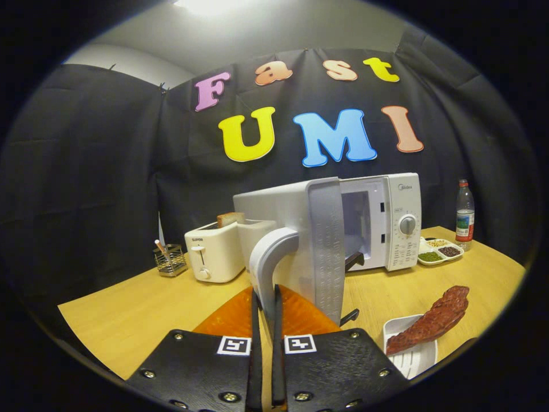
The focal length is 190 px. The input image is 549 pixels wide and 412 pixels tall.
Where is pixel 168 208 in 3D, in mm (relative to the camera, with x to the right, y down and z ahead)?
(-613, 8, 965)

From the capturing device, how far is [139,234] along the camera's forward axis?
82.8 cm

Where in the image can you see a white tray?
(410, 357)

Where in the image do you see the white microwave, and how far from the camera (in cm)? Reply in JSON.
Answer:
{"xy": [399, 223], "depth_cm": 31.3}

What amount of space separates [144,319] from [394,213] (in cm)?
58.7

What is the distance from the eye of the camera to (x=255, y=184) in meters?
0.885

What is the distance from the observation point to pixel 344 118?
760mm

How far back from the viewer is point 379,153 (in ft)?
2.381

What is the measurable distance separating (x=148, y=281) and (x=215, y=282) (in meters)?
0.276

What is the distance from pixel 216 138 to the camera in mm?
923

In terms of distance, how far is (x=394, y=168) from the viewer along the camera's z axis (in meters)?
0.708

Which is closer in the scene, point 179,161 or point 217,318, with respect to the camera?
point 217,318

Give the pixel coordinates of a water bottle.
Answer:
[464,214]

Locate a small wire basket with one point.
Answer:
(170,260)

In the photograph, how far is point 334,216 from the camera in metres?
0.123

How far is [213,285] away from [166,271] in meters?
0.211

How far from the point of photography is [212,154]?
3.019ft

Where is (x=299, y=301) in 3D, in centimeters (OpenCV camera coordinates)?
(1.6, 6.9, 10.3)

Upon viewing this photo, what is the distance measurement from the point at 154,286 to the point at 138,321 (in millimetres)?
209

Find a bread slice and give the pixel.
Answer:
(230, 218)

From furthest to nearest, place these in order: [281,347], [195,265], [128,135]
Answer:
[128,135] > [195,265] > [281,347]

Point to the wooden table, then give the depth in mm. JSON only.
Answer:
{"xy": [136, 309], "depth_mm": 300}

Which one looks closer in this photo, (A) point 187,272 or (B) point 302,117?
(A) point 187,272
